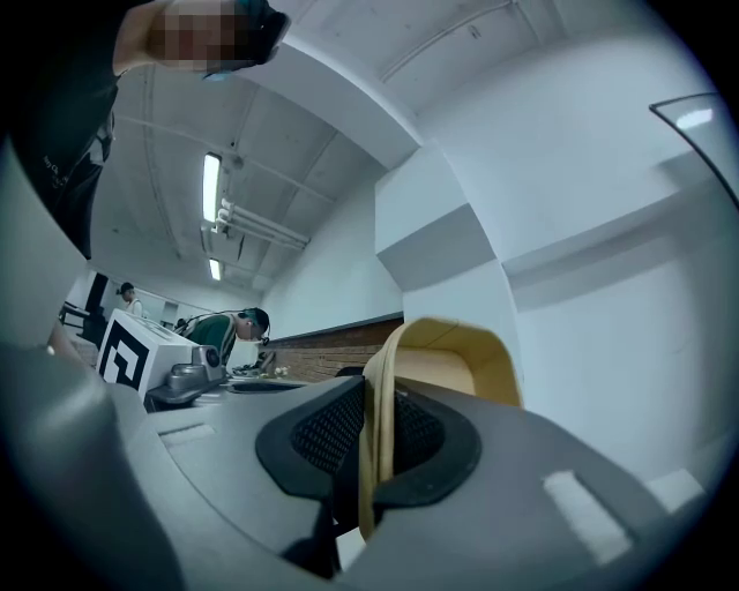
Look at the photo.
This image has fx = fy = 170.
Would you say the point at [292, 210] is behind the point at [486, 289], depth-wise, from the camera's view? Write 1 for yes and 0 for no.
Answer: 1
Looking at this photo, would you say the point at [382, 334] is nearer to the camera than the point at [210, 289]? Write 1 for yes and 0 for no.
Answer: 1
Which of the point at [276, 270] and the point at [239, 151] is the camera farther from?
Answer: point at [276, 270]
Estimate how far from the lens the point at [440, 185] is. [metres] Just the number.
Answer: 0.55
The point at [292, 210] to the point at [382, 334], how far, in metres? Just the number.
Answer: 2.25
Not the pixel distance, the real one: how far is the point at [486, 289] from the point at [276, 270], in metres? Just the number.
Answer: 4.01
